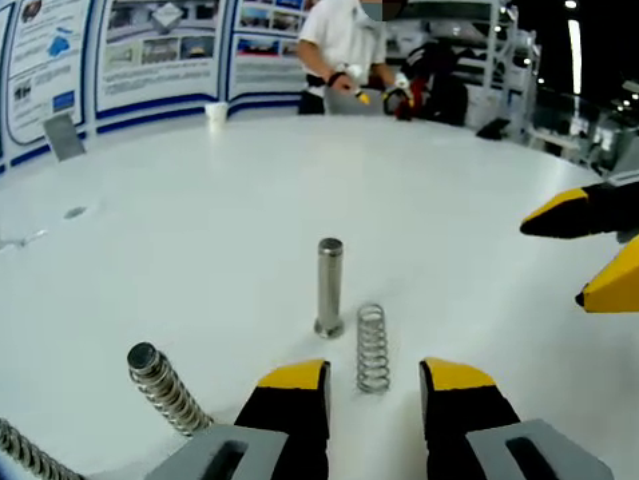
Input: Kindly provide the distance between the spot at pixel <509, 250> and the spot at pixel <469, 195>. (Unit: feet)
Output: 0.5ft
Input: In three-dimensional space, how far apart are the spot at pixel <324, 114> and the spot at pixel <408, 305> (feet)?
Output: 4.3ft
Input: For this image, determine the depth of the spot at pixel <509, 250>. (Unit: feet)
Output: 0.8ft
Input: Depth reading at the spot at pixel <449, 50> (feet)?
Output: 5.7ft
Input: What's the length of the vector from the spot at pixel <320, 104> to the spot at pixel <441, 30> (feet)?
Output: 9.1ft
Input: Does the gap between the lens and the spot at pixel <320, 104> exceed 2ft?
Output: yes
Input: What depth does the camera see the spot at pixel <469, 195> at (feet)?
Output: 1.2ft
